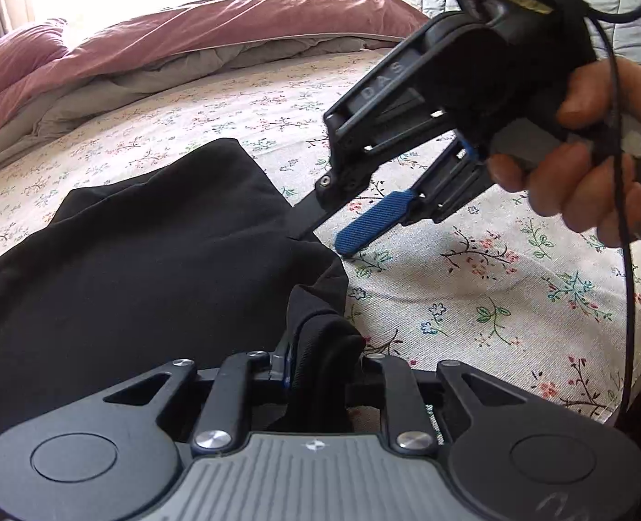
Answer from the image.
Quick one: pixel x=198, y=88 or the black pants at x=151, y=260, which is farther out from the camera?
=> pixel x=198, y=88
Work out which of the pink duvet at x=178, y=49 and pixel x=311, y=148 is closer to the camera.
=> pixel x=311, y=148
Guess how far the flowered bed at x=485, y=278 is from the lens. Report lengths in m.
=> approx. 0.192 metres
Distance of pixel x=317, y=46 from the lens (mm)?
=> approx. 737 millimetres
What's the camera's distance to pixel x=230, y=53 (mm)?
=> approx. 659 millimetres
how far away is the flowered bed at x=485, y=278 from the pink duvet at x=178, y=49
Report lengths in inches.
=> approx. 28.9 inches
